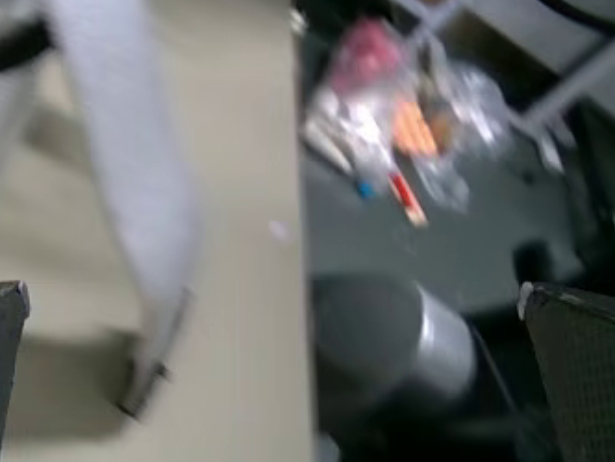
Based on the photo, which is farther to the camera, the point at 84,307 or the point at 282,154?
the point at 282,154

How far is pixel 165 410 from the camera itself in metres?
0.142

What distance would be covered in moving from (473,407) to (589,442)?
276 millimetres

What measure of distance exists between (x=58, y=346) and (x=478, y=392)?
270 mm

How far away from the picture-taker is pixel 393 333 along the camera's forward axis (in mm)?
364

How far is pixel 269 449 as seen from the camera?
154 mm

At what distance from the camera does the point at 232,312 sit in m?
0.170

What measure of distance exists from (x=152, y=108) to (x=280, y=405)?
3.41 inches

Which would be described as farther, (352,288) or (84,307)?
(352,288)

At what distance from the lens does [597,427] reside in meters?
0.089

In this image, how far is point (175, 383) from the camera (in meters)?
0.147

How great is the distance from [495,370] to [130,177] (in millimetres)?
311

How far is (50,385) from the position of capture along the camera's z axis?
0.128 metres

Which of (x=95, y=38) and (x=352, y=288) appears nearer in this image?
(x=95, y=38)

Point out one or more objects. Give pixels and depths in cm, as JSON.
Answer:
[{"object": "loose strap", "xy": [119, 119], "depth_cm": 9.3}]

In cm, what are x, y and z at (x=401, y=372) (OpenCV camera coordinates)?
(4.3, 6.7, 35.2)

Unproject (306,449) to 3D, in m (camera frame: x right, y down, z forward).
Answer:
(0.000, 0.048, 0.161)

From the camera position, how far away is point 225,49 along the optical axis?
0.233 meters
